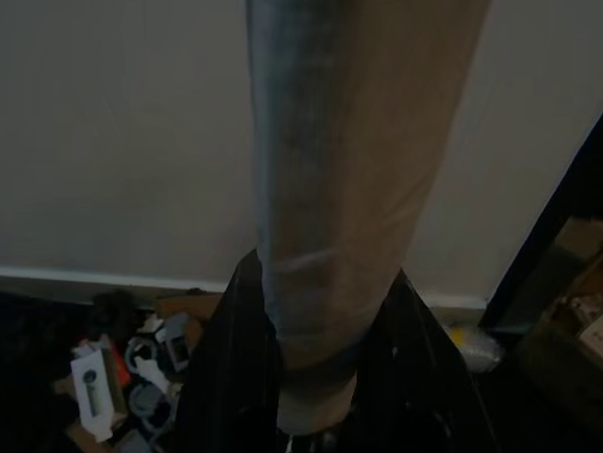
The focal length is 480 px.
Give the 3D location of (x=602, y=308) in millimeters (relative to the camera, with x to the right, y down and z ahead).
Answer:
(432, 117, 702)

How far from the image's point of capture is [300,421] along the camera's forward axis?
9.5cm

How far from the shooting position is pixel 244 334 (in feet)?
0.222

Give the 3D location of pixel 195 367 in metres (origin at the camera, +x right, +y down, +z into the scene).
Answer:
(-0.015, 0.019, 0.066)

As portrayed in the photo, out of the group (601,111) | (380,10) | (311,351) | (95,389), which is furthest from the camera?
(95,389)

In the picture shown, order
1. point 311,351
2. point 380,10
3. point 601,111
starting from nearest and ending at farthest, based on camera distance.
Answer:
1. point 380,10
2. point 311,351
3. point 601,111

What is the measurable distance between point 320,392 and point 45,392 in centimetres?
70.4

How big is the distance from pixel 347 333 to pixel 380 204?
24 mm

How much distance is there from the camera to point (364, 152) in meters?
0.060

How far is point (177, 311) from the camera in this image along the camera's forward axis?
662 mm

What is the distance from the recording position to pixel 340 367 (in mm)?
80

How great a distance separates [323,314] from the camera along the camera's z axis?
0.224ft

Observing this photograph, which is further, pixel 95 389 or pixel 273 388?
pixel 95 389

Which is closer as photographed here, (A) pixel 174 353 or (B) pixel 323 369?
(B) pixel 323 369

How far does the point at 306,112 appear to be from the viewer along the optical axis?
0.060 metres

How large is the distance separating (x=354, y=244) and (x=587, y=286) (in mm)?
794

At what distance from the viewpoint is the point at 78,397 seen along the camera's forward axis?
2.058 ft

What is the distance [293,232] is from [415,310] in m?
0.026

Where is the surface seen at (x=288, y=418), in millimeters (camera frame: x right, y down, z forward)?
(-2, 37, 93)

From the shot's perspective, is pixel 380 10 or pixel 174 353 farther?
pixel 174 353

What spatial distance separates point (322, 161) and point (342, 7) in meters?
0.018

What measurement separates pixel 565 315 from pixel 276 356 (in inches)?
29.76

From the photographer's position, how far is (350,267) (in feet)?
0.207
